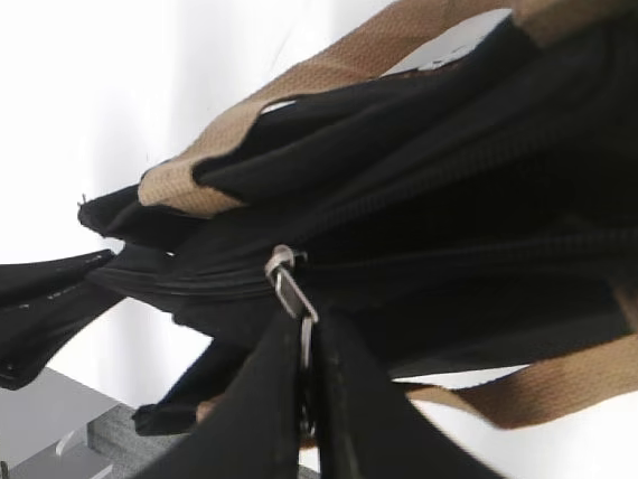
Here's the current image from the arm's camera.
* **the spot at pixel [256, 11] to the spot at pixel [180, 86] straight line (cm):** 8.8
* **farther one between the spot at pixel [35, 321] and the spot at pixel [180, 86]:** spot at pixel [180, 86]
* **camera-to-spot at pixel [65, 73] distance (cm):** 46.5
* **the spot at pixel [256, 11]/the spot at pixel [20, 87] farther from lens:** spot at pixel [20, 87]
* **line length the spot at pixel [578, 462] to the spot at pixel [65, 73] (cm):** 48.1
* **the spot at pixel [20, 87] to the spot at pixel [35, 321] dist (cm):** 36.1
